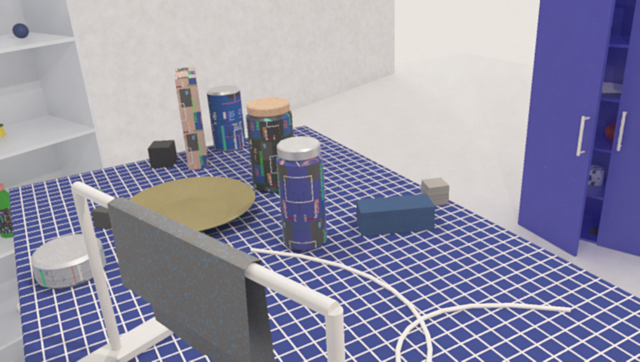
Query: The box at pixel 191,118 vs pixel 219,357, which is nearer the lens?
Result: Pixel 219,357.
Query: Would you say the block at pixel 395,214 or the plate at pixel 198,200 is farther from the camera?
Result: The plate.
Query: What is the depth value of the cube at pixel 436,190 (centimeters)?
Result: About 83.6 cm.
